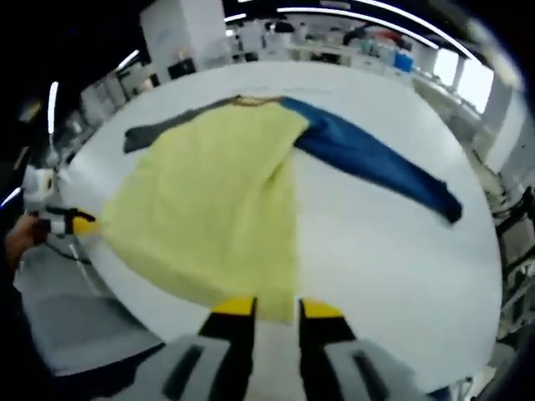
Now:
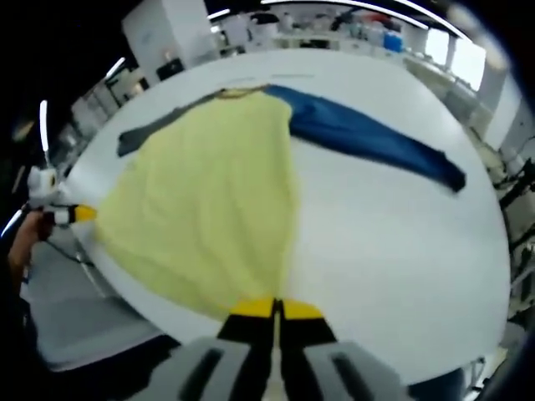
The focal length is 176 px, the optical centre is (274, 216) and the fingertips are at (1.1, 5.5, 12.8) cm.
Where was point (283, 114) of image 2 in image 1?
[297, 127]
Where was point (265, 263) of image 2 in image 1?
[273, 269]
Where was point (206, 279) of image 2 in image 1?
[216, 279]
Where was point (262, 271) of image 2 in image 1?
[270, 276]
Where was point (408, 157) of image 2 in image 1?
[409, 183]
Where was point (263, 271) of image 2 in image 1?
[271, 276]
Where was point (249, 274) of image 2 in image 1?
[258, 277]
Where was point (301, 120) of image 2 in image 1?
[313, 135]
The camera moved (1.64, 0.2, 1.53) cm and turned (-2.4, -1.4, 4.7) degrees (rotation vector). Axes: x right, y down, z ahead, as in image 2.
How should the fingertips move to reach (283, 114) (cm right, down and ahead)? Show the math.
Same point in image 1: (297, 127)
Lens distortion: large, but it mostly cancels out here
With the camera's turn undone = (297, 127) rotated by (2.4, 1.4, -4.7) degrees = (294, 115)
Parallax in x = 294 − 283 = 11 px
Pixels from centre = 294 − 274 = 20 px
Depth = (focal length × move right − pixels from centre × move ahead) ÷ parallax = (176 × 1.64 − 20 × 1.53) ÷ 11 = (288.64 − 30.6) ÷ 11 = 258.04 ÷ 11 = 23.5 cm
Right of the camera ≈ 1.4 cm
Down from the camera ≈ -15.6 cm
From the fingertips = (right, down, depth) − fingertips = (1.4, -15.6, 23.5) − (1.1, 5.5, 12.8) = (0.3, -21.1, 10.7) cm
Would closing now pinch that exact spot? no
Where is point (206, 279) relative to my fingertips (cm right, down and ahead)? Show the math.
Same point in image 1: (216, 279)
Lens distortion: too large to triangulate
Estimated depth ≈ 13.6 cm
Right of the camera ≈ -5.8 cm
Down from the camera ≈ 5.4 cm
From the fingertips = (right, down, depth) − fingertips = (-5.8, 5.4, 13.6) − (1.1, 5.5, 12.8) = (-6.9, -0.1, 0.8) cm
Would closing now pinch that exact spot? no
